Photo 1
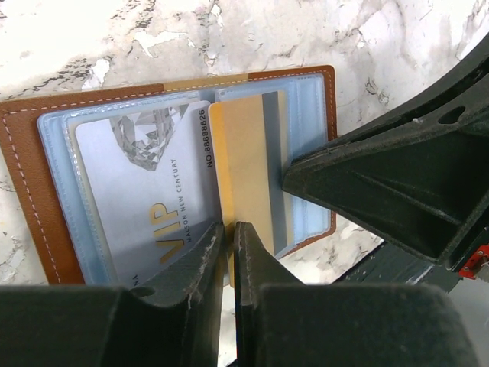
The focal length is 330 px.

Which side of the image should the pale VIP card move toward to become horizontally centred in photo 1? Right
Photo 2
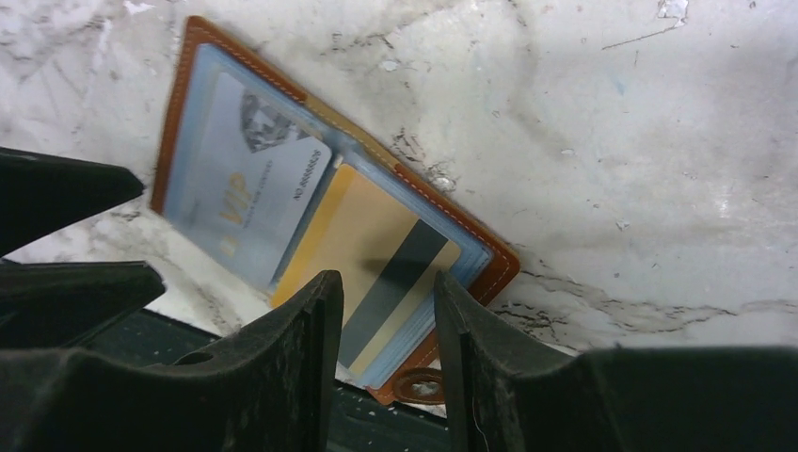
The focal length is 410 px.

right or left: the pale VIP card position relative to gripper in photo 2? Left
